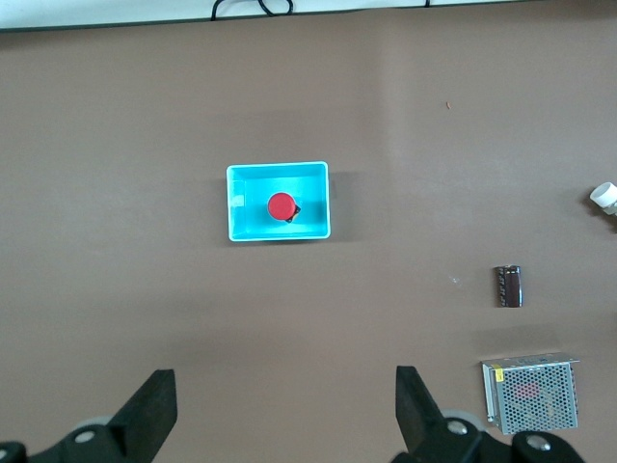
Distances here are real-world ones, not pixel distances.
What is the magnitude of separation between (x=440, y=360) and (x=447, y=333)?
0.04 m

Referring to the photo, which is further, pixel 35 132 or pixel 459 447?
pixel 35 132

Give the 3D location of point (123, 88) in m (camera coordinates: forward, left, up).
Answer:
(0.604, 0.306, 0.240)

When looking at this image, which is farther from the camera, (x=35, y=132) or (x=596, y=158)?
(x=35, y=132)

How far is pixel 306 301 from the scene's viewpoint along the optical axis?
59.2 centimetres

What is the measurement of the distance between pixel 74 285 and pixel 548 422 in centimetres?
76.4

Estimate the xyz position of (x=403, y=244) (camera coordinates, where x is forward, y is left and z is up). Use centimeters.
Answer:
(58.5, -14.4, -1.4)

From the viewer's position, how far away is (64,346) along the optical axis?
61.1 cm

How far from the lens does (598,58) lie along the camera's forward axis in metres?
0.57

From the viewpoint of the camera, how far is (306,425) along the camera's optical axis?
592 millimetres

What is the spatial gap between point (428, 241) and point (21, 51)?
2.398ft

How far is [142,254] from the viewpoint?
60.4cm

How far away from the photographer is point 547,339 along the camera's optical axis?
0.57m

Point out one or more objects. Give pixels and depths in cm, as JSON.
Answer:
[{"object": "button", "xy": [281, 204], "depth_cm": 51.5}, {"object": "box", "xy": [316, 174], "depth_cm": 57.6}]

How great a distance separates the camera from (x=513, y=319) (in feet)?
1.89

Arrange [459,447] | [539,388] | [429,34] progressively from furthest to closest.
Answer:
[429,34]
[539,388]
[459,447]

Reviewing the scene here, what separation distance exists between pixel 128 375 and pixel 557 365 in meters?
0.66

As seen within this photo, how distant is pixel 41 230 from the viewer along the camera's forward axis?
61.2 centimetres
